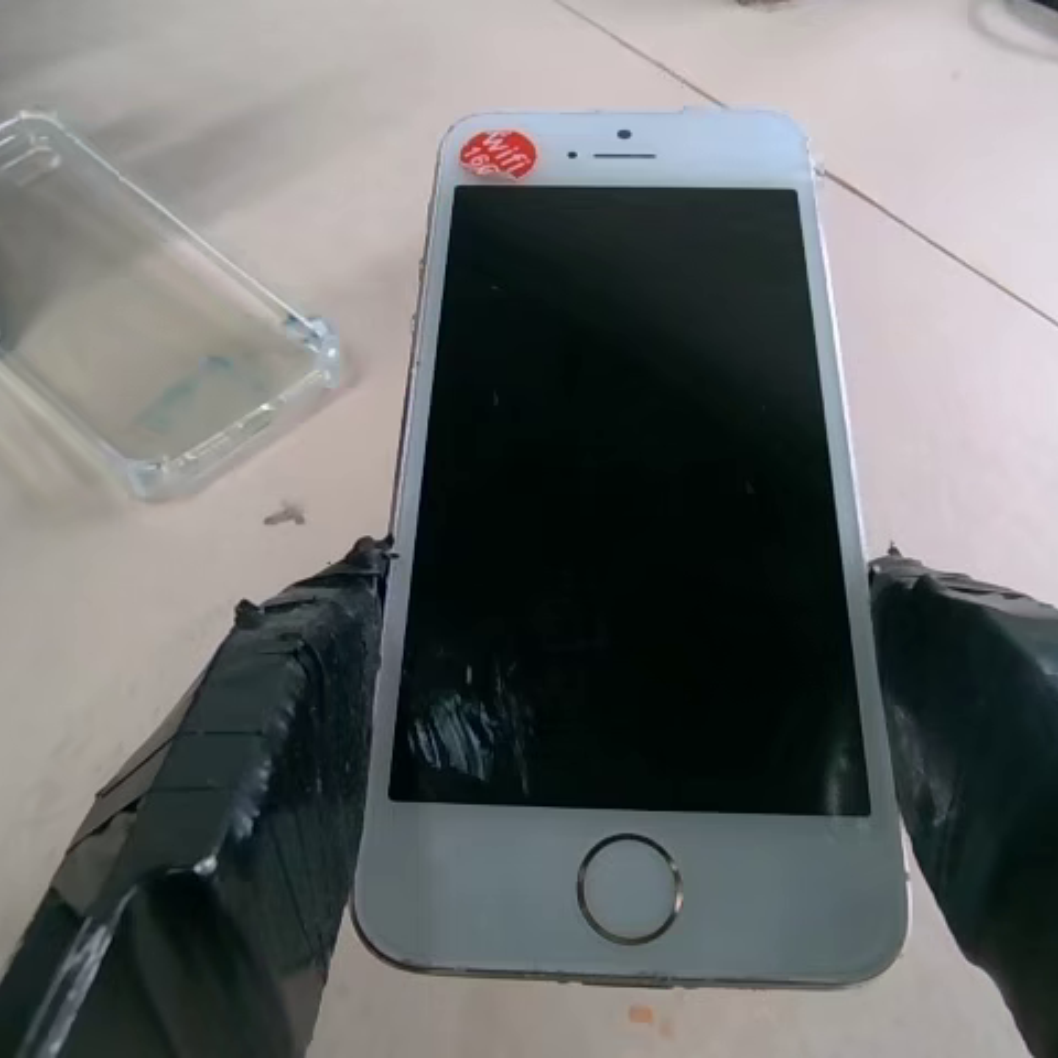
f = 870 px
Of the white smartphone at (624,554) and the red sticker at (499,155), the lower depth value goes to the white smartphone.
In reality, the white smartphone at (624,554) is 2.1 in wide.
